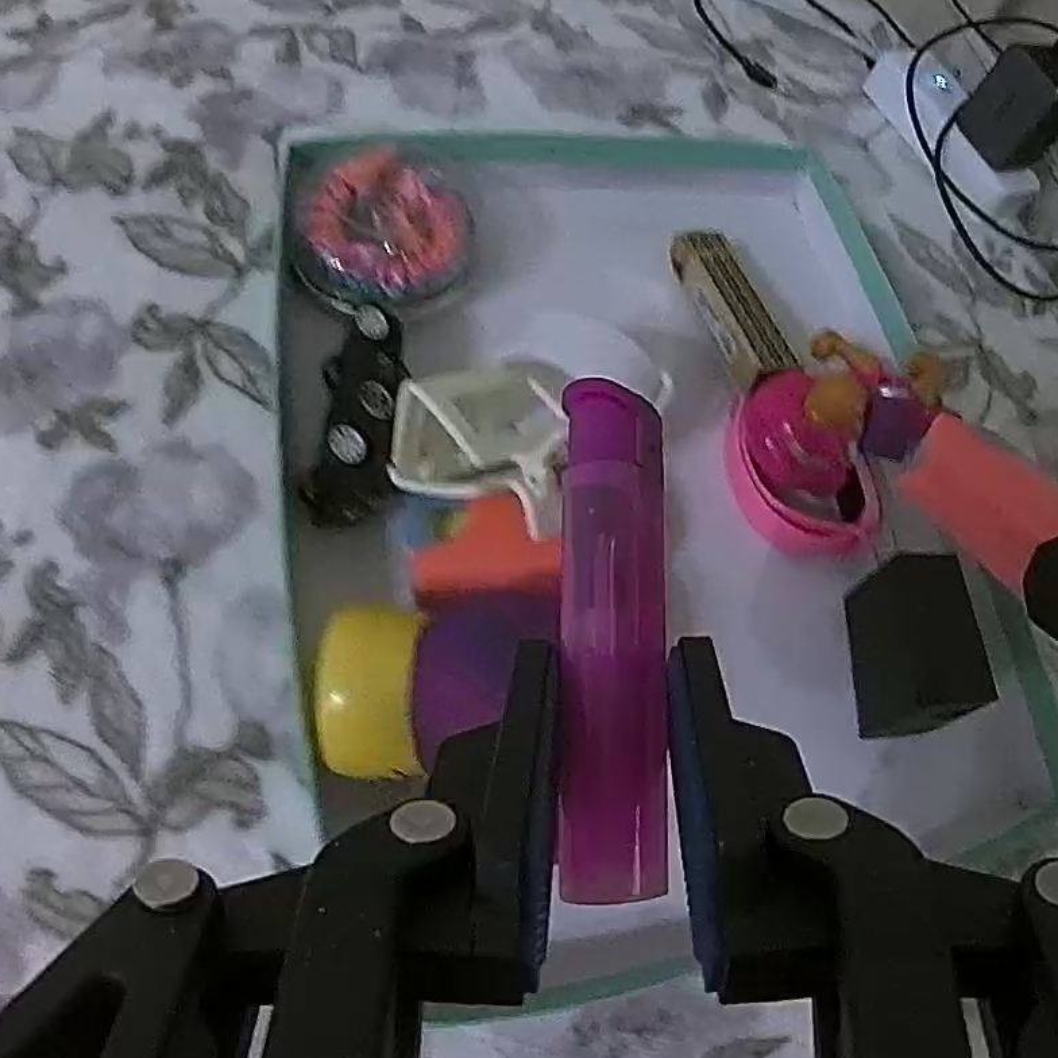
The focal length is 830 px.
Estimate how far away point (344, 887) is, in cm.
6.8
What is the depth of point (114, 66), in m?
0.33
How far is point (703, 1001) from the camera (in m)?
0.20
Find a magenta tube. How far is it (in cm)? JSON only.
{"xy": [610, 854], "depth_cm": 11.3}
